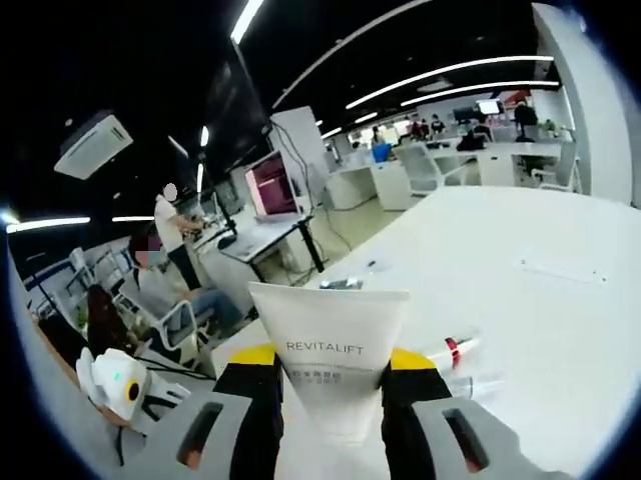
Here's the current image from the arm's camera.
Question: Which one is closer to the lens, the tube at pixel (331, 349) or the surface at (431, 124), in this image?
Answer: tube at pixel (331, 349)

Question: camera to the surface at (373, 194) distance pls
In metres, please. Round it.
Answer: 3.9

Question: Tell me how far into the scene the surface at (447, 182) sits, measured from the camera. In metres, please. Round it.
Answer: 1.6

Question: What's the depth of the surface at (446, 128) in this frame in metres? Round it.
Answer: 4.1

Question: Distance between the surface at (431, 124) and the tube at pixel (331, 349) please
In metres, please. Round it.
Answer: 5.9

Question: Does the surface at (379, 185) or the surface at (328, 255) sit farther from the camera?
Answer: surface at (379, 185)

